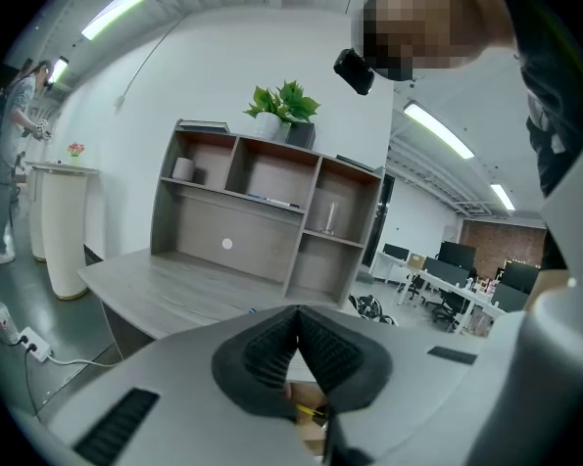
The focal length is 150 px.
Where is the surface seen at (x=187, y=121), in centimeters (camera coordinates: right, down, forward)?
(-39.4, -41.9, 41.3)

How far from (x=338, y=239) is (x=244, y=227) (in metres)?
0.40

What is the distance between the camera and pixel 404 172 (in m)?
2.71

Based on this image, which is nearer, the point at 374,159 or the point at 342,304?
the point at 342,304

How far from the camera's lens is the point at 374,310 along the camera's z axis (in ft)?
4.15

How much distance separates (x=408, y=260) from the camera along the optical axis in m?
2.21

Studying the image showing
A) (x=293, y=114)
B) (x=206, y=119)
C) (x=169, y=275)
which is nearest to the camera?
(x=169, y=275)

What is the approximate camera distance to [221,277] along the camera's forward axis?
0.55m

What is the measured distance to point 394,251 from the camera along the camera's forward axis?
2.67 meters

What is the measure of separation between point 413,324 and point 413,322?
0.213 feet

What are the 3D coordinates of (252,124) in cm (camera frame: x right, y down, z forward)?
(-18.0, -49.0, 57.2)

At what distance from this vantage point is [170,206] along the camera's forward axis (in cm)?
56.4

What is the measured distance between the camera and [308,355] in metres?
0.09

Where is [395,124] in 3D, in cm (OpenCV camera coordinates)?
(150.5, -159.7, 158.9)

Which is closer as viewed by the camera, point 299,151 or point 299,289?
point 299,151

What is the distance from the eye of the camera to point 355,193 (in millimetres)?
616

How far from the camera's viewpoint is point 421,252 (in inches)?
124.24

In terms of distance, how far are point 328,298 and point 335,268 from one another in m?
0.14

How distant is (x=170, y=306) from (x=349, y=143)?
88.9 centimetres

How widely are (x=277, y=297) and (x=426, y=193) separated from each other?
14.875 ft

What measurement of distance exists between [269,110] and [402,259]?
123.53 inches

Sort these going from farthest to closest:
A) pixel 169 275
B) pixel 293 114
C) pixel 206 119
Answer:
pixel 206 119 > pixel 293 114 > pixel 169 275

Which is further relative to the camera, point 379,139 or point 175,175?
point 379,139
